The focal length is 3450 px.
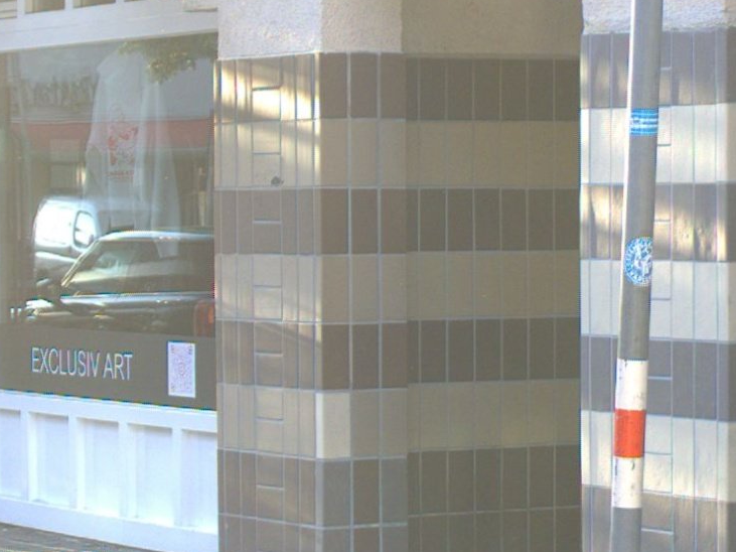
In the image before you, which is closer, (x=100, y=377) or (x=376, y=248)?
(x=376, y=248)

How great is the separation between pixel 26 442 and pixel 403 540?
3.55m

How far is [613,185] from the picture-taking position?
1122 cm

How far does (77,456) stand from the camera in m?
15.4

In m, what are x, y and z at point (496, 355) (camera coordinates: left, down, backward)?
(-0.50, 0.30, -13.36)

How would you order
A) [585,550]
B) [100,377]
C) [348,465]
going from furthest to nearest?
[100,377], [585,550], [348,465]

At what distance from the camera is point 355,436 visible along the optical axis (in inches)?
503

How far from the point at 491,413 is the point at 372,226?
1.03 meters

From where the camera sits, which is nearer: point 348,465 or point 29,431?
point 348,465

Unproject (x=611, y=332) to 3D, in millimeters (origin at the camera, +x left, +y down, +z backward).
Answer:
(-964, 225, -13648)

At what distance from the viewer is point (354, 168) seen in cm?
1276

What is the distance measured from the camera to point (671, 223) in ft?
36.0

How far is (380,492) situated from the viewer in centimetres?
1285

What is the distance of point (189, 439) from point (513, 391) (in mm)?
1757

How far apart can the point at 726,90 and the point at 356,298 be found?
244cm

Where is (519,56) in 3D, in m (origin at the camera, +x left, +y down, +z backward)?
(-0.59, -0.85, -13.41)

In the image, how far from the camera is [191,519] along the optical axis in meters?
14.5

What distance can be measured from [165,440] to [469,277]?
2.04 meters

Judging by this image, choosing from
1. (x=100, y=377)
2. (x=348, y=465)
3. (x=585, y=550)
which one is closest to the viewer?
(x=348, y=465)

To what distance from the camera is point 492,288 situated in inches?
526

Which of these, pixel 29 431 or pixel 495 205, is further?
pixel 29 431

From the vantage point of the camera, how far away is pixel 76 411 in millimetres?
15357

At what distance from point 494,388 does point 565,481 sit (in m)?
0.50
